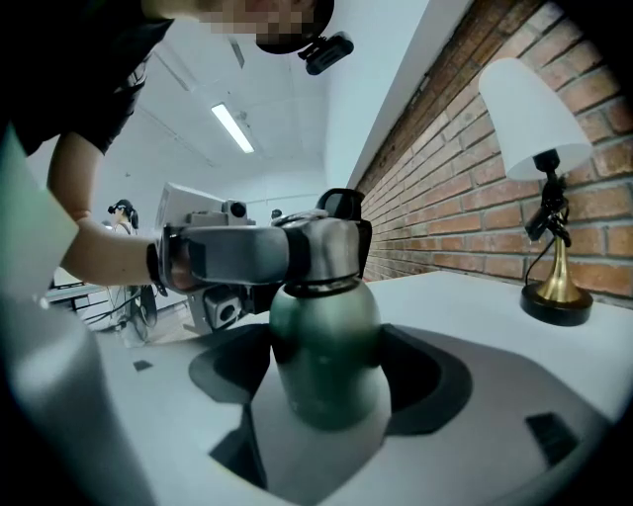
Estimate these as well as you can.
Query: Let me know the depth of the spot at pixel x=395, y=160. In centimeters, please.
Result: around 70.8 cm
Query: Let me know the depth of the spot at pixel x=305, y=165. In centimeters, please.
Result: around 343.8 cm
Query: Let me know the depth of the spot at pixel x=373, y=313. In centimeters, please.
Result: around 9.1 cm
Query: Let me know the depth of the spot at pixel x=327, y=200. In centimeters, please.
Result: around 74.0 cm
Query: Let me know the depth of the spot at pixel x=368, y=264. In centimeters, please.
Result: around 144.0 cm
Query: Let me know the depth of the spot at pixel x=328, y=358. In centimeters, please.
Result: around 7.6 cm
